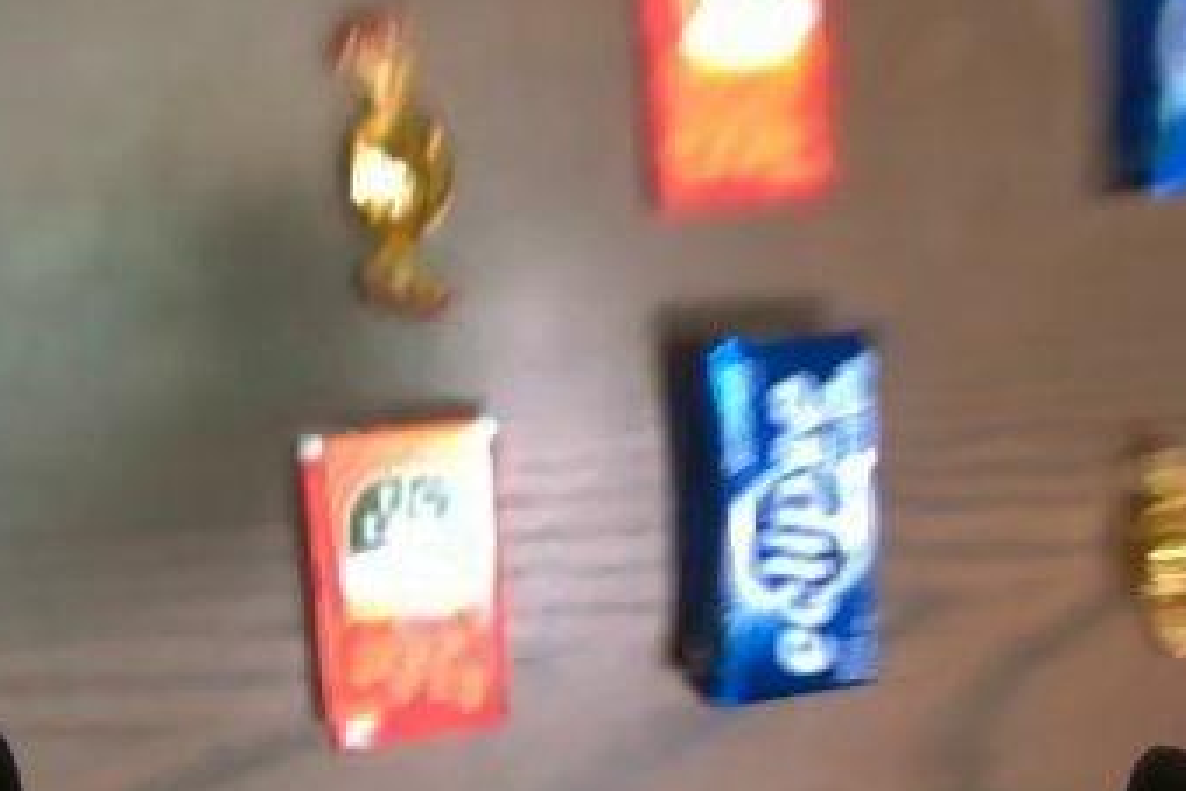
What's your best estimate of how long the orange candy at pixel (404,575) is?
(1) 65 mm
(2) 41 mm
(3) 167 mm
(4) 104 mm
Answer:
1
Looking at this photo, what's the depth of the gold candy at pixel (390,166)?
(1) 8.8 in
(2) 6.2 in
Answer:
1
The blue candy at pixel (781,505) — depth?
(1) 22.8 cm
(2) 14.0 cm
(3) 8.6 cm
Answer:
1
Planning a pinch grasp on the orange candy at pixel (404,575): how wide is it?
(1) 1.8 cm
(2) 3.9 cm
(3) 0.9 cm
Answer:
2
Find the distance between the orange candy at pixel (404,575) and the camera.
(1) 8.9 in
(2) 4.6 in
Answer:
1
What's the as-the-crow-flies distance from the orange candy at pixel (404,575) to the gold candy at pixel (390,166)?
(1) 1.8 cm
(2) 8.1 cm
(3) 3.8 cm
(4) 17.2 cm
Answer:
2
